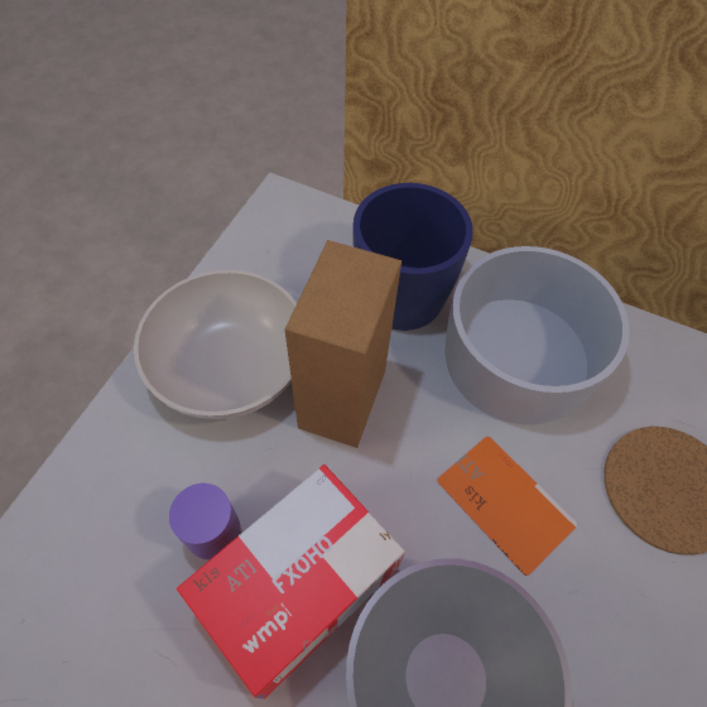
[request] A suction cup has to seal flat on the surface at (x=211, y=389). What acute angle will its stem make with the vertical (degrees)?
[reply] 1
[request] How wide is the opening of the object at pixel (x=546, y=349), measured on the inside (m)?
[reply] 0.115
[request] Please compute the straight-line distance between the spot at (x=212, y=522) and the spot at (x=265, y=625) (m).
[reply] 0.070
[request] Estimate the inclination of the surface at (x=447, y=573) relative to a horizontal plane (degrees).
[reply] 56
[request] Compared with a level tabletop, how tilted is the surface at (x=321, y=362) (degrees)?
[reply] 90
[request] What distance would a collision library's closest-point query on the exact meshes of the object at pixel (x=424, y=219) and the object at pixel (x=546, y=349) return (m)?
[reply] 0.003
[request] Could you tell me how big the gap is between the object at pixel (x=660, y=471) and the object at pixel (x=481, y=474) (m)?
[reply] 0.030
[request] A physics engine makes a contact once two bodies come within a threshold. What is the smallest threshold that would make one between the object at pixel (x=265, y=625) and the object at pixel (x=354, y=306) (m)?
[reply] 0.036
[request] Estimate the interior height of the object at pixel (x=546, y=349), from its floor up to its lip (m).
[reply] 0.058
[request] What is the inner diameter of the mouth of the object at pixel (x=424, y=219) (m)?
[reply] 0.077
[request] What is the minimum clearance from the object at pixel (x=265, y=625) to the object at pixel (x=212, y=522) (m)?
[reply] 0.010
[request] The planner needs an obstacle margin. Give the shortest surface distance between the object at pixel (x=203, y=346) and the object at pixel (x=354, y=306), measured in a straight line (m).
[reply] 0.008
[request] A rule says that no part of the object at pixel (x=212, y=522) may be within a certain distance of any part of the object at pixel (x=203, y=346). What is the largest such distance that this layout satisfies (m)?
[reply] 0.048
